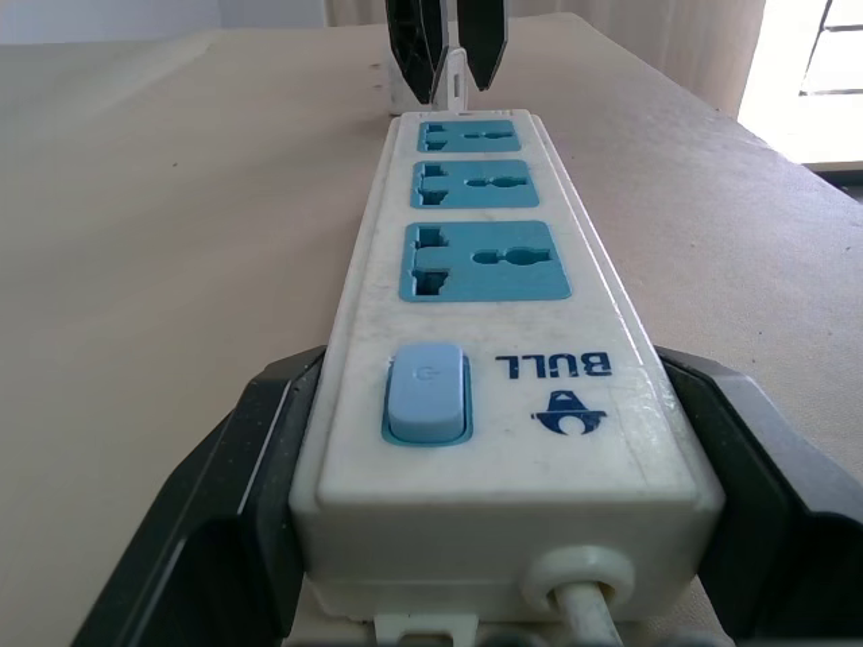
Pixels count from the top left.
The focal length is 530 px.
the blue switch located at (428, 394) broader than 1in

No

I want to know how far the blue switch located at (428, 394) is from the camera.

I'd say 2.9in.

